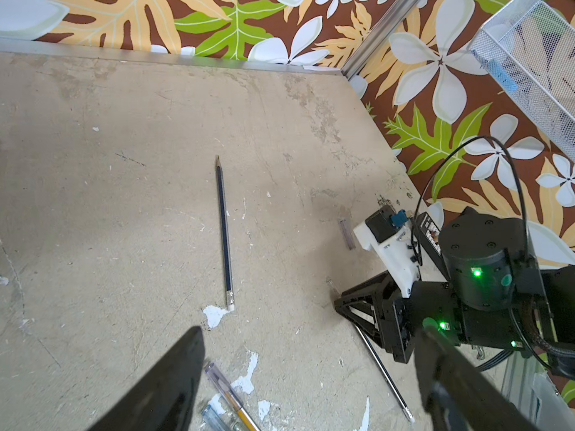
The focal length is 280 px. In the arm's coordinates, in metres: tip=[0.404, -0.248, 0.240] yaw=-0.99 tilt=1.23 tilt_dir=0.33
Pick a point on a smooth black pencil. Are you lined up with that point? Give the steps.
Smooth black pencil: pixel (219, 171)
Spot straight below the gripper: (163, 395)
Error right in the image: about -0.004 m
Error up in the image: about 0.227 m
Image right, in the arm's axes = (cos(yaw), sin(yaw)) = (cos(-0.99), sin(-0.99)) = (0.549, -0.836)
Image up, in the arm's axes = (-sin(yaw), cos(yaw)) = (0.836, 0.549)
Move = error right * image right + error up * image up = -0.004 * (0.549, -0.836) + 0.227 * (0.836, 0.549) = (0.188, 0.128) m
Target = tip + move = (0.404, -0.248) + (0.188, 0.128) = (0.592, -0.120) m
Distance to move = sqrt(0.188^2 + 0.128^2) = 0.227 m
Lined up (within 0.02 m)? 0.227 >= 0.02, so no
